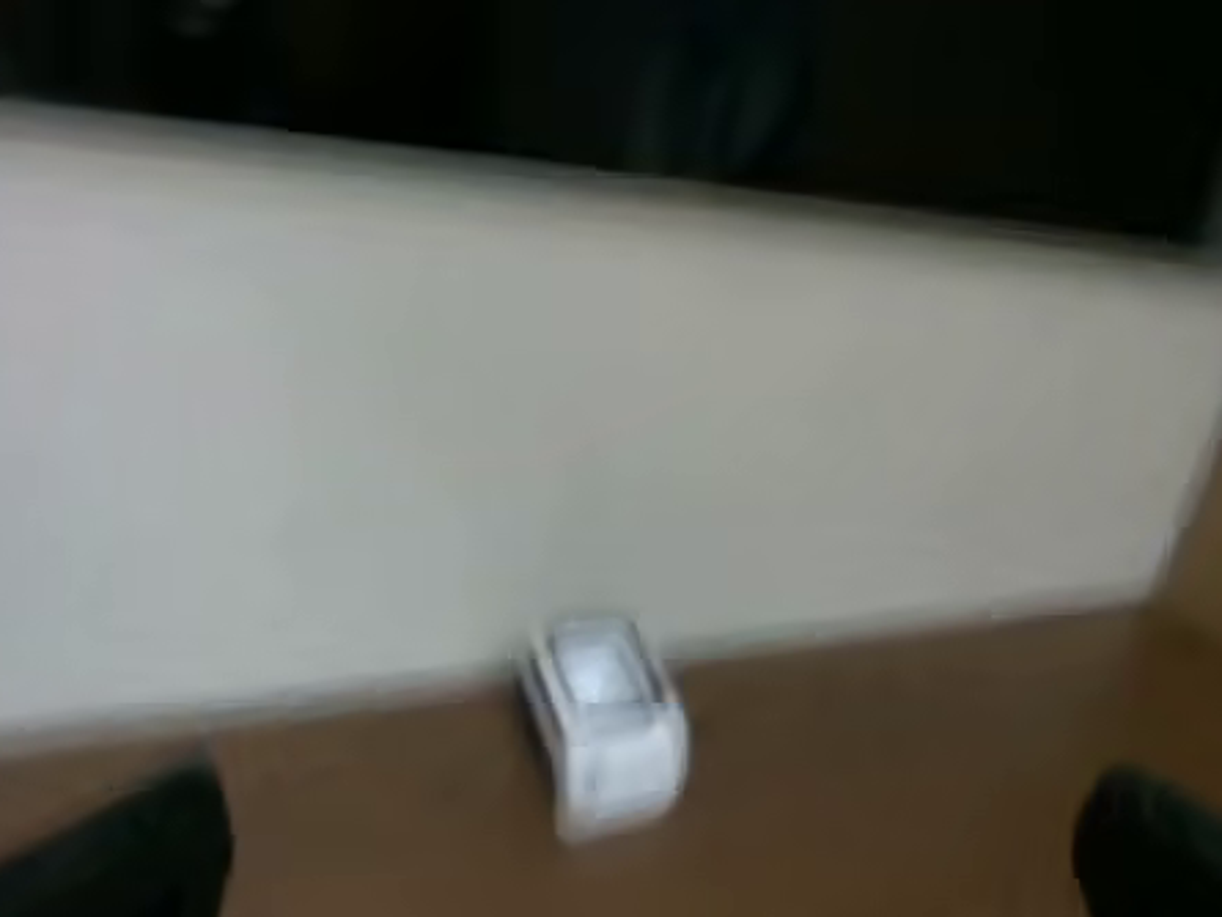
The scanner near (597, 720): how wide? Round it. 10 cm
